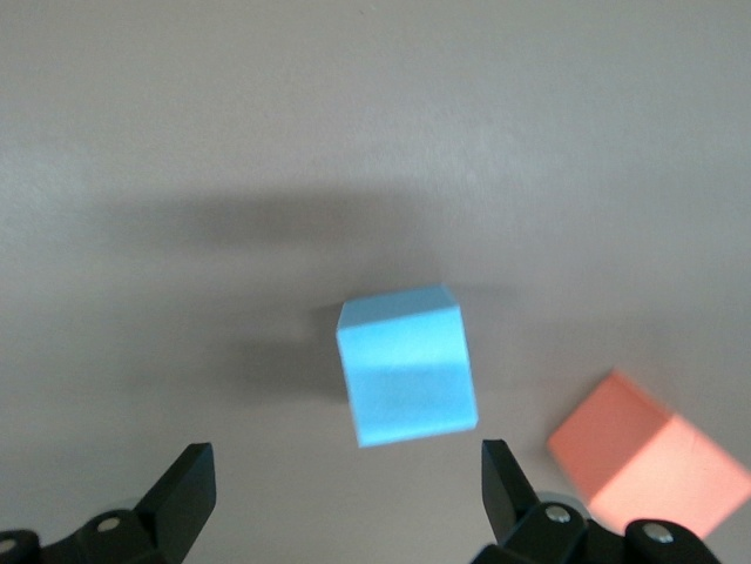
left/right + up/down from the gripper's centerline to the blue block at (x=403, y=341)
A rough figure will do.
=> 2cm to the right, 3cm up
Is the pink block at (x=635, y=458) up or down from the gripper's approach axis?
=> down
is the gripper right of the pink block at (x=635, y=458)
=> no
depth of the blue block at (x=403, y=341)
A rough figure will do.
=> approx. 21cm
